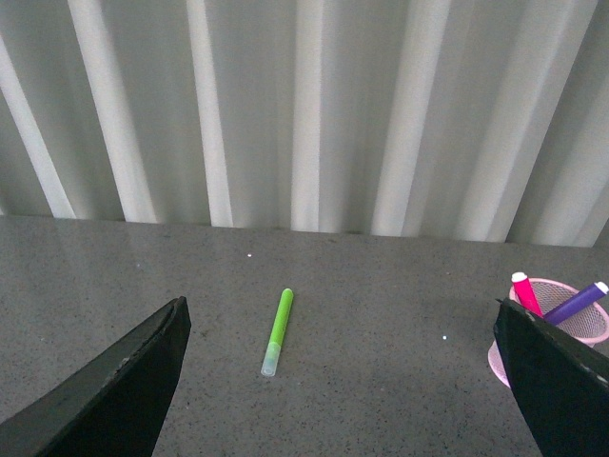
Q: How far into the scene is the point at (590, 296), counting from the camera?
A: roughly 35.6 cm
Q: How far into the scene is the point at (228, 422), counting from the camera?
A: roughly 36.5 cm
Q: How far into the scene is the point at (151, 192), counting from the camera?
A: roughly 66.2 cm
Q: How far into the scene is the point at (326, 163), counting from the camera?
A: roughly 60.7 cm
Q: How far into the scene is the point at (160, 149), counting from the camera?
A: roughly 64.4 cm
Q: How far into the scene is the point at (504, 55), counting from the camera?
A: roughly 53.5 cm
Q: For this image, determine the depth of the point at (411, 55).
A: roughly 51.2 cm
